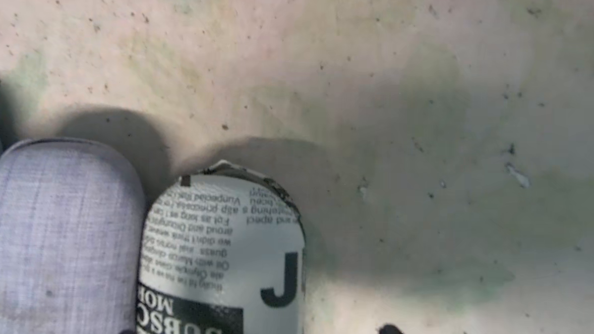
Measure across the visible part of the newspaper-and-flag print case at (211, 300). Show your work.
Physical size ≈ 5.6 cm
Opposite edges: (136, 299), (301, 303)
Size in pixels = √((301 - 136)² + (303 - 299)²) = 165 px
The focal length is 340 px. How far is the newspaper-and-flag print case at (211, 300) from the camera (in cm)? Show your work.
Distance from the camera = focal length · physical size / size in pixels = 340 · 5.6 / 165 = 11.5 cm
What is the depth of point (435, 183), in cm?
13.5
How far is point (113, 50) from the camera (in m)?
0.14
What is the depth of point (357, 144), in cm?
13.6
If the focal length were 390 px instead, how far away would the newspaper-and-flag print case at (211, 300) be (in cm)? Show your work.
Distance from the camera = focal length · physical size / size in pixels = 390 · 5.6 / 165 = 13.2 cm
